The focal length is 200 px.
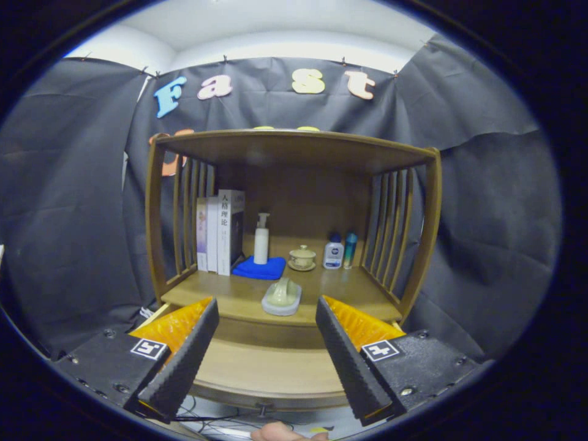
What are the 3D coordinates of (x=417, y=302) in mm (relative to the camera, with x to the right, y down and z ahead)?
(623, 449, 742)

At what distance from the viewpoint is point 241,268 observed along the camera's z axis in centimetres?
53.0

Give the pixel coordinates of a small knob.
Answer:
(262,405)

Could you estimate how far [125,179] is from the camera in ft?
2.683

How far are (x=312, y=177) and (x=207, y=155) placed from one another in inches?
13.30

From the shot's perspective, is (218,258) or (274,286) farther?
(218,258)

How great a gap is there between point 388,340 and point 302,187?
0.599 metres

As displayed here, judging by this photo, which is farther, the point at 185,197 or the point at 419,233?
the point at 419,233

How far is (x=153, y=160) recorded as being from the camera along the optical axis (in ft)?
0.952

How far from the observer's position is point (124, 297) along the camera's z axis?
781 mm

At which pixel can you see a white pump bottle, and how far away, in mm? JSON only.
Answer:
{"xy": [261, 239], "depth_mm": 614}

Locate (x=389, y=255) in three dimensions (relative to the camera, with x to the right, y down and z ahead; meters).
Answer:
(0.248, 0.102, 0.460)

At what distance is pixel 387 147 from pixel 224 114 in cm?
97.0

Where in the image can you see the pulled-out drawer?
(267, 371)

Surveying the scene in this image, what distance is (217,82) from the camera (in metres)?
0.866

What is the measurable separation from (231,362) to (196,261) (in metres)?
0.345

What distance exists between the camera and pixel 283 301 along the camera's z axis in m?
0.350

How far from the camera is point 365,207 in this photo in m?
0.644

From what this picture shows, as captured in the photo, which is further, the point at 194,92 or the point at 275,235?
the point at 194,92

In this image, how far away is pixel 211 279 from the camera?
472 mm
